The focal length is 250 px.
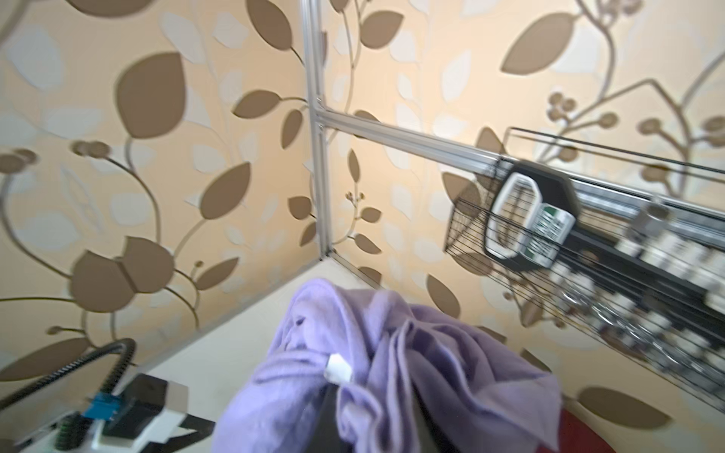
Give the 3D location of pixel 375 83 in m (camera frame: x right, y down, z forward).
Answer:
(0.017, -0.277, 0.546)

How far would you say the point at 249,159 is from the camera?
616 mm

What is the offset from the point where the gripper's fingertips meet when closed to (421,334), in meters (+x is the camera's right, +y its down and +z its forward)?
(0.021, -0.010, 0.001)

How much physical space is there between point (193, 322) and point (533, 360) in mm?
792

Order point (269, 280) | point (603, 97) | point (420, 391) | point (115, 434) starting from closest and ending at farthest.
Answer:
point (420, 391) → point (115, 434) → point (603, 97) → point (269, 280)

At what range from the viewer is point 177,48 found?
0.459 meters

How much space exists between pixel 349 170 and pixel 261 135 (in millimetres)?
232

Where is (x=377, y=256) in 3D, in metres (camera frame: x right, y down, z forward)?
(0.027, 0.096, 0.730)

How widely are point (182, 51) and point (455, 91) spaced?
0.499m

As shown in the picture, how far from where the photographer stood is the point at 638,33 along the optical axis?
0.283 m

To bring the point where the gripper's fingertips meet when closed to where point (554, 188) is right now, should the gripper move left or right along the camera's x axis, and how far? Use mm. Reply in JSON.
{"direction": "right", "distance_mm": 188}

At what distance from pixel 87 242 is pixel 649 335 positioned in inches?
31.75

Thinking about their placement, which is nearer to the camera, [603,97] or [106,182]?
[603,97]

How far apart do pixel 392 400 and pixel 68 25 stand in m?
0.619

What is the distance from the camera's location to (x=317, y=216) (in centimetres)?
83.3

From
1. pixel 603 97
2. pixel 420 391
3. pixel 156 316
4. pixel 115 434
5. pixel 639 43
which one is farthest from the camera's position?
pixel 156 316

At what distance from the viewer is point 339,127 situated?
0.648 meters

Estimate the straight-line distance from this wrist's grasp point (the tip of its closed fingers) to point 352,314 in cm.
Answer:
1.8

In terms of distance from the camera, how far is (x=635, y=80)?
0.971 feet

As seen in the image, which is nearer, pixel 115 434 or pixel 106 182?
pixel 115 434

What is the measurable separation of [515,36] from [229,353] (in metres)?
0.748

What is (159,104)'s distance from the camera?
466mm

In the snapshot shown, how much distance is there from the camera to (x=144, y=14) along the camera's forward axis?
0.418 metres

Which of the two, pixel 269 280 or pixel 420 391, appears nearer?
pixel 420 391

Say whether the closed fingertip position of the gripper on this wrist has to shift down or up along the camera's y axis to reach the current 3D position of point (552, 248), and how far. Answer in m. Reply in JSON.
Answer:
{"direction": "up", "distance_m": 0.022}

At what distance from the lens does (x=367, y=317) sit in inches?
3.73

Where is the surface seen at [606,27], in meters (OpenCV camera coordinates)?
(0.280, -0.212, 0.298)
